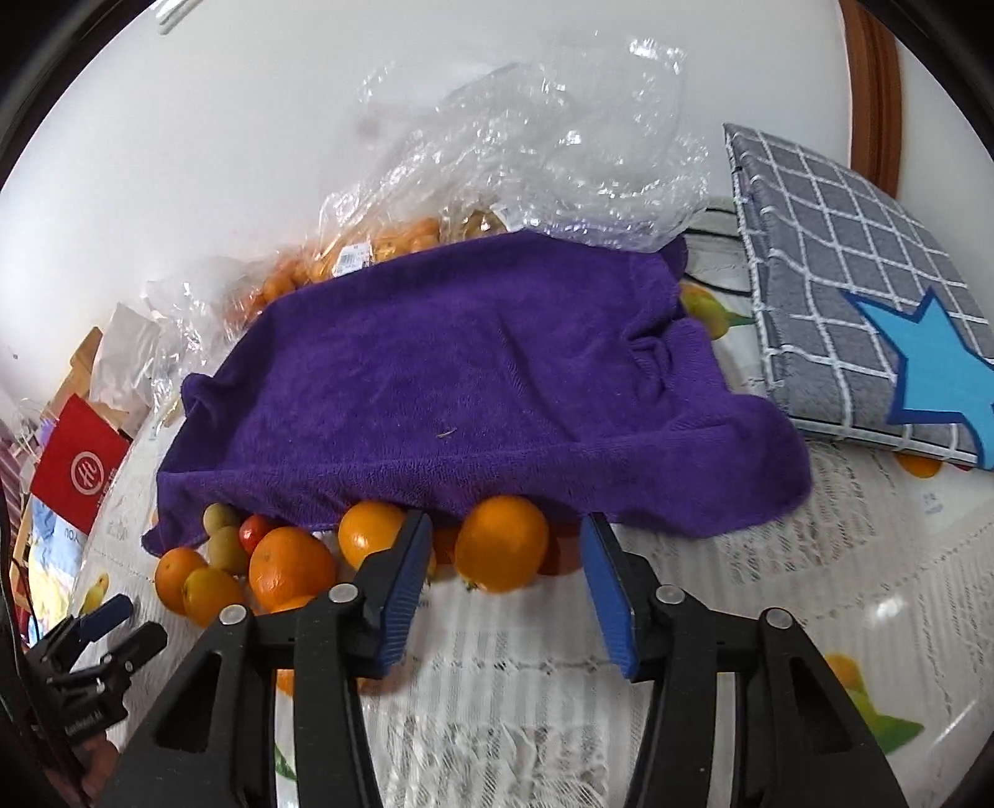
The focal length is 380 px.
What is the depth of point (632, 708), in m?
0.094
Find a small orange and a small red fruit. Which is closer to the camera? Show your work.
Small orange: pixel (502, 542), depth ≈ 12.4 cm
Small red fruit: pixel (256, 526), depth ≈ 15.7 cm
Comparison: 12.4 < 15.7
Closer to the camera: small orange
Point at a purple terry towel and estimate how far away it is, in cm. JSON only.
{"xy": [443, 380], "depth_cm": 21.5}
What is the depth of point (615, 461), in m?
0.121
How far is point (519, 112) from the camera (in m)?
0.252
